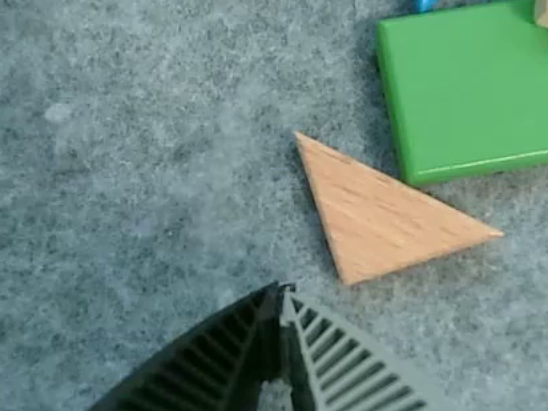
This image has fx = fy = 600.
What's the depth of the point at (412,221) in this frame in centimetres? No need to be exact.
12

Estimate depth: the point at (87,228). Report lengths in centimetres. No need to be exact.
14

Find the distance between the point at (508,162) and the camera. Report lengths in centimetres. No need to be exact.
12

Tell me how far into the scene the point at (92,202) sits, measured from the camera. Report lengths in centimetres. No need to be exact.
14

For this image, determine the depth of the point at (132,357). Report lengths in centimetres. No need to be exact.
14

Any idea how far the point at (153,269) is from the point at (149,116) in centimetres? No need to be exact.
4

